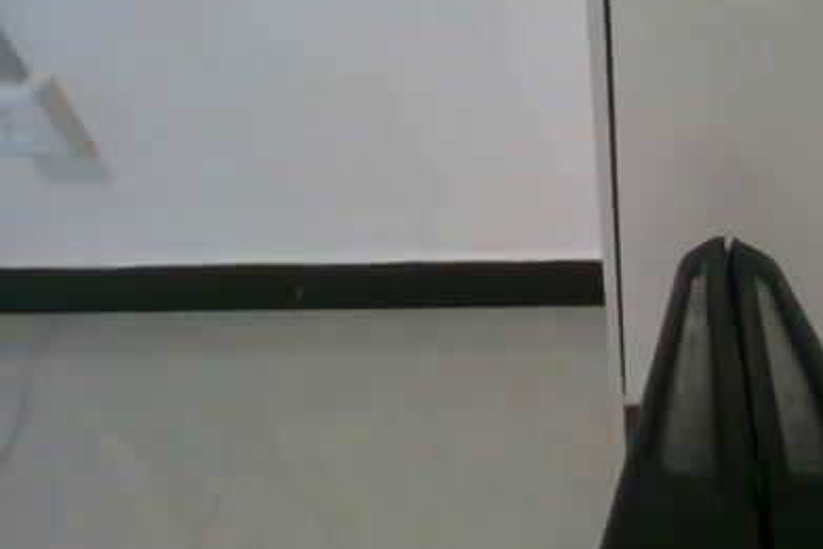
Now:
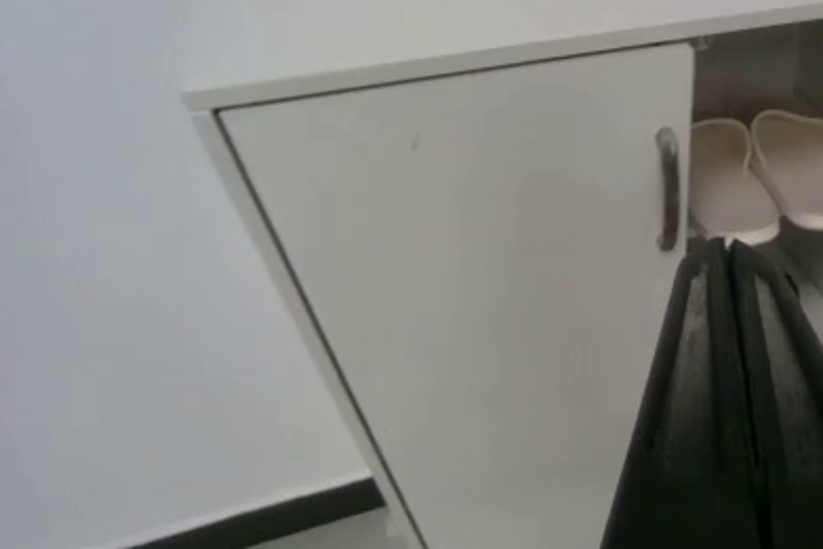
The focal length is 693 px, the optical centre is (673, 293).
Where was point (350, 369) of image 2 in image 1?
out of view
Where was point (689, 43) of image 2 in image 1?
out of view
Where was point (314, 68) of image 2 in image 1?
out of view
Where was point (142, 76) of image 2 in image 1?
out of view
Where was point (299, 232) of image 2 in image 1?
out of view
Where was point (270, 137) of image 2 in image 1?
out of view
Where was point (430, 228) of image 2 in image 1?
out of view
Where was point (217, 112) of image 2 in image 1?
out of view
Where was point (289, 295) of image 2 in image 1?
out of view
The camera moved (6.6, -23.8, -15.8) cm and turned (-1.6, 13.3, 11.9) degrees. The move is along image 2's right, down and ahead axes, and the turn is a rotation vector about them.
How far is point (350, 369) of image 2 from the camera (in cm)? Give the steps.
Match in image 1: out of view, so can't triangulate
Depth: about 41.2 cm
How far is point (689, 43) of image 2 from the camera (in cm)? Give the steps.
Match in image 1: out of view, so can't triangulate
Depth: about 35.8 cm
